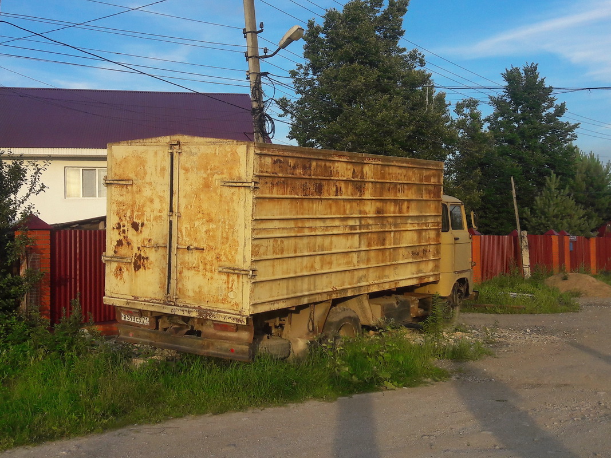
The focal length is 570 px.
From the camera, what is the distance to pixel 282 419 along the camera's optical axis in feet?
18.1

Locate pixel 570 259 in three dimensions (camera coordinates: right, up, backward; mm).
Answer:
(10561, -1220, -22703)

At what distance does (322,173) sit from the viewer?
7105mm

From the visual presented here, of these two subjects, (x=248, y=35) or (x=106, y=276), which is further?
(x=248, y=35)

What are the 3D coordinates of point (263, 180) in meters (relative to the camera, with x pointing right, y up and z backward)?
(-0.45, 0.53, -6.20)

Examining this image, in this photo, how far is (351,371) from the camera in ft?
21.8

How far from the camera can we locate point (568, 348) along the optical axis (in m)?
9.04

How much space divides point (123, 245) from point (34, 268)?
183 cm

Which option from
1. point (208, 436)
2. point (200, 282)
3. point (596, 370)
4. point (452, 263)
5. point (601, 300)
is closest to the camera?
point (208, 436)

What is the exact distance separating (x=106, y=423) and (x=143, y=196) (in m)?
2.58

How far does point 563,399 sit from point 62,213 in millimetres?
14850

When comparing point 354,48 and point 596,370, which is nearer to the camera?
point 596,370

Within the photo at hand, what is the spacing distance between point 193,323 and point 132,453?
6.86ft

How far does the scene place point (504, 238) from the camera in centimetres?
1934

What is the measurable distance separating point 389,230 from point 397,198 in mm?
549

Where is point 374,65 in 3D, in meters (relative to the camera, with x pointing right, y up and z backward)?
(2.46, 5.81, -20.25)

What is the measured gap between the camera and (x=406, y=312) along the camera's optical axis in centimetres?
952

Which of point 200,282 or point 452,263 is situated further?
point 452,263

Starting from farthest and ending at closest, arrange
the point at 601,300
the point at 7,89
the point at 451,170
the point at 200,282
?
the point at 451,170
the point at 7,89
the point at 601,300
the point at 200,282

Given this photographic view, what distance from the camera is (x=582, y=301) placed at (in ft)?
51.1

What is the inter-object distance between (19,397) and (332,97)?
15.7 meters

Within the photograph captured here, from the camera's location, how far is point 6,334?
6.93 m

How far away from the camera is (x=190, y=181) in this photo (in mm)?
6336
